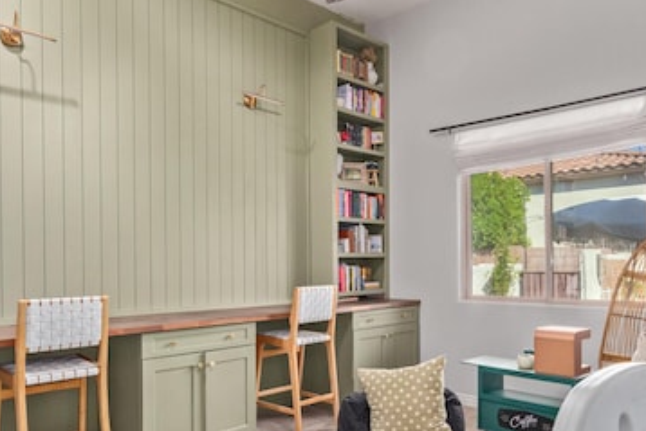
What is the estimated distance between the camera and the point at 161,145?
3.68m

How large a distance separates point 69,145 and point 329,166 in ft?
6.25

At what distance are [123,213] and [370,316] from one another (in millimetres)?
1939

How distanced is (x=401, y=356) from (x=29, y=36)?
3.34m

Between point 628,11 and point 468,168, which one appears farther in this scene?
point 468,168

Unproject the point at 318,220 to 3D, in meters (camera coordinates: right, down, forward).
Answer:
(-0.04, 0.05, 4.48)

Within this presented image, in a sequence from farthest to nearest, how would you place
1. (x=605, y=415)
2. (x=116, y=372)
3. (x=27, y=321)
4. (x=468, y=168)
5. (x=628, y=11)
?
(x=468, y=168), (x=628, y=11), (x=116, y=372), (x=27, y=321), (x=605, y=415)

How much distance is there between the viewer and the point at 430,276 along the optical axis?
4.58 m

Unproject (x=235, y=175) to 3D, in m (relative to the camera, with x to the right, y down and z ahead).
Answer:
(-0.63, -0.27, 4.09)

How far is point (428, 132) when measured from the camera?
4.69m

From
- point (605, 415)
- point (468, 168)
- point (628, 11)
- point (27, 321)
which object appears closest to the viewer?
point (605, 415)

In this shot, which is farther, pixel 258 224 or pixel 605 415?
pixel 258 224

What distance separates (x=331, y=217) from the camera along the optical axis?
172 inches

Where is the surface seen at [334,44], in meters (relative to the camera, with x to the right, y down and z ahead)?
(0.09, -1.30, 4.51)

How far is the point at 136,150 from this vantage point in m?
3.54

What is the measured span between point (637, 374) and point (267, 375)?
369 cm

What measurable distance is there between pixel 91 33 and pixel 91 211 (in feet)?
3.39

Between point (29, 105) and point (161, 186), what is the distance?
87 centimetres

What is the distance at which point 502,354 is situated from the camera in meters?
4.10

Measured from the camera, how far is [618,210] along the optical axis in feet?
12.2

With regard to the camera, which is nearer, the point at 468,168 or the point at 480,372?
the point at 480,372

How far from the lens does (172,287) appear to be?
365cm

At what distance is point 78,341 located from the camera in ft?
8.16
